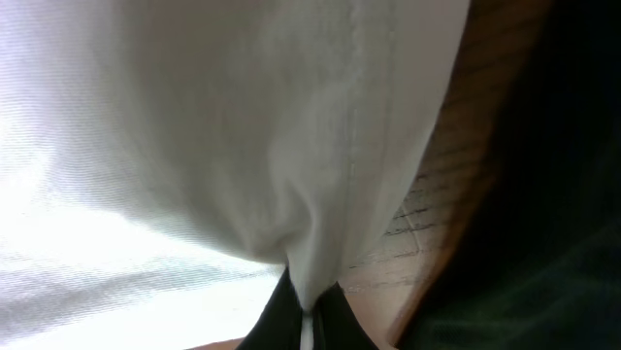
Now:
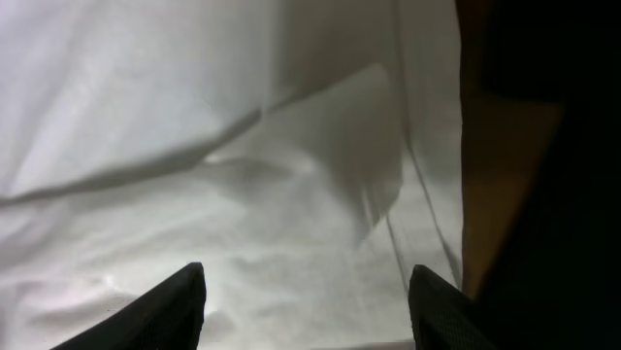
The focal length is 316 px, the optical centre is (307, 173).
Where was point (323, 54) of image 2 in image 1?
out of view
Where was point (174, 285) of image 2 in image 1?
on the gripper
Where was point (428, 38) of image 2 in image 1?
out of view
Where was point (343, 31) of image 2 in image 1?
out of view
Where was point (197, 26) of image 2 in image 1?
out of view
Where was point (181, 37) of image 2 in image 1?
out of view
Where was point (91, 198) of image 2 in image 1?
out of view
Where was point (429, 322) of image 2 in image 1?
on the gripper
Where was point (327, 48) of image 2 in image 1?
out of view
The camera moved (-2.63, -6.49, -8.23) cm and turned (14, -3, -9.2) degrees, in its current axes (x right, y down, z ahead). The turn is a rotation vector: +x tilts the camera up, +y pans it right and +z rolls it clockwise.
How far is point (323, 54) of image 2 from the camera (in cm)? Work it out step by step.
In image 1: out of view, so can't triangulate
Estimated depth ≈ 11.5 cm
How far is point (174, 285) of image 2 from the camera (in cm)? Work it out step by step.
In image 1: it moves with the camera, so can't triangulate
Estimated depth ≈ 7.6 cm
